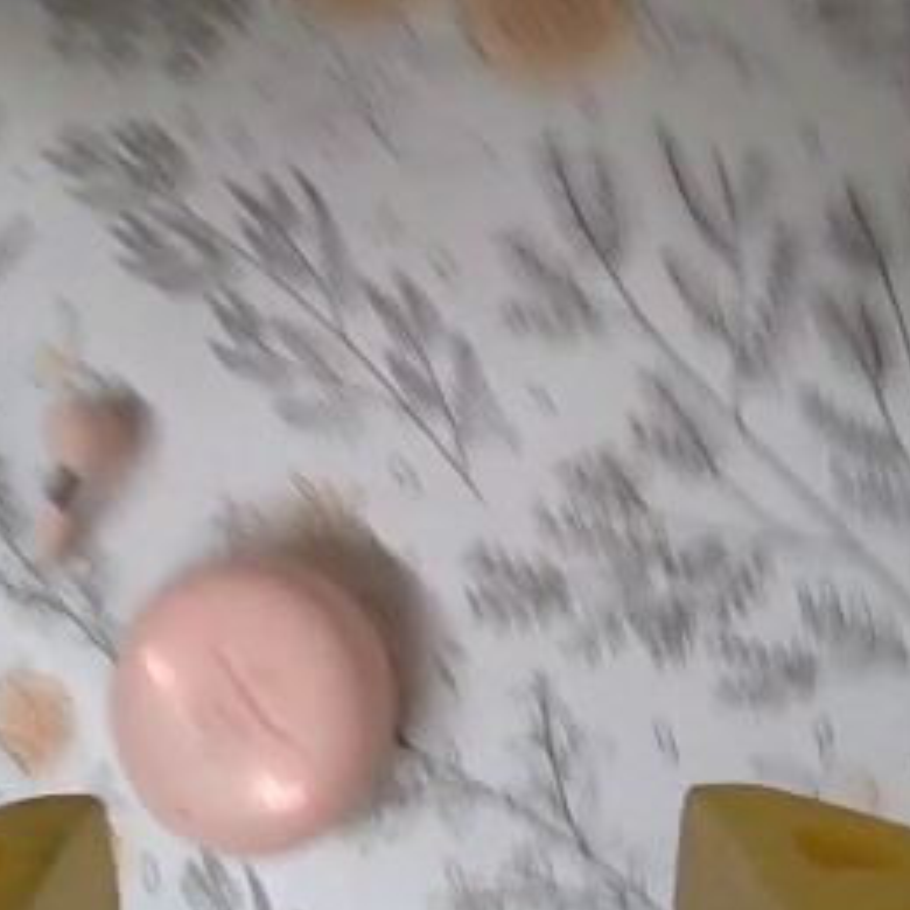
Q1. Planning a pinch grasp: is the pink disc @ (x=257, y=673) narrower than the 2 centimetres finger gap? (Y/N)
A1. N.

